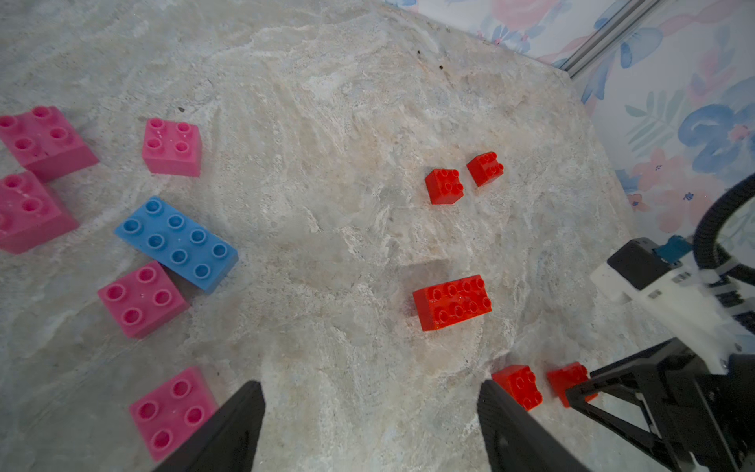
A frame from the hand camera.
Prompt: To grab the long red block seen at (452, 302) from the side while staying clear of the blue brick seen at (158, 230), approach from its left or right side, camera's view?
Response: right

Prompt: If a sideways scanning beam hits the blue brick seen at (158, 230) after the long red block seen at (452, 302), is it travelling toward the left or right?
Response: left

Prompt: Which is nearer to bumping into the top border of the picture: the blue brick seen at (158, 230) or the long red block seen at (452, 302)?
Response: the blue brick

